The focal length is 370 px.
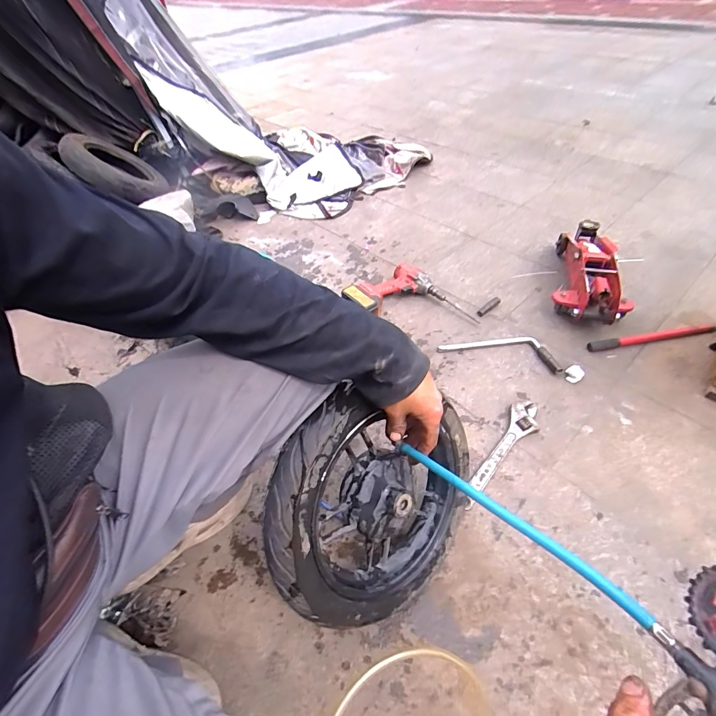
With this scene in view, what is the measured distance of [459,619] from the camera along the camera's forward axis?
0.573 metres

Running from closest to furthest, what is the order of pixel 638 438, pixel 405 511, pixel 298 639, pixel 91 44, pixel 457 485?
pixel 457 485 → pixel 405 511 → pixel 298 639 → pixel 638 438 → pixel 91 44

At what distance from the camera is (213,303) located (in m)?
0.385

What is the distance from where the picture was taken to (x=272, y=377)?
0.434 metres

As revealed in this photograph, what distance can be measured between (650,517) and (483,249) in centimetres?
86.5

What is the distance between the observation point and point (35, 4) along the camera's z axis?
115.5cm

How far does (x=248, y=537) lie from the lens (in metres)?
0.678

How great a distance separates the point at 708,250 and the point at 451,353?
0.890 metres

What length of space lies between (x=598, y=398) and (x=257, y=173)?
1.428 m

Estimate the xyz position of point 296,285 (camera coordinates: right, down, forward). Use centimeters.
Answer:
(-6.7, -8.0, 40.9)

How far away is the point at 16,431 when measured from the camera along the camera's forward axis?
28.7 centimetres

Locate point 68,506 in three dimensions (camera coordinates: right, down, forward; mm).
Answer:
(-243, 124, 312)

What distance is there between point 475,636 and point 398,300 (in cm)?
78.2

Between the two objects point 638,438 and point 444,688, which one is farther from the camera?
point 638,438

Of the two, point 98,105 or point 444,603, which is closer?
point 444,603

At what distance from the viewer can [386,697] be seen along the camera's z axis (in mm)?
523

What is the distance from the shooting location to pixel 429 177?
1639 millimetres

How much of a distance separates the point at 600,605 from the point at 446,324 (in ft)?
2.151

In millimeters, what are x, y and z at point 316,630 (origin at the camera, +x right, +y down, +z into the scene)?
(-65, 424, 578)

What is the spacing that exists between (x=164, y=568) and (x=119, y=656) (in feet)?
1.096

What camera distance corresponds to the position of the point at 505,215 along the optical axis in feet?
4.623

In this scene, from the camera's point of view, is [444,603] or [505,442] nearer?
[444,603]

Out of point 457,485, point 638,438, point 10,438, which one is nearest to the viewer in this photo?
point 10,438
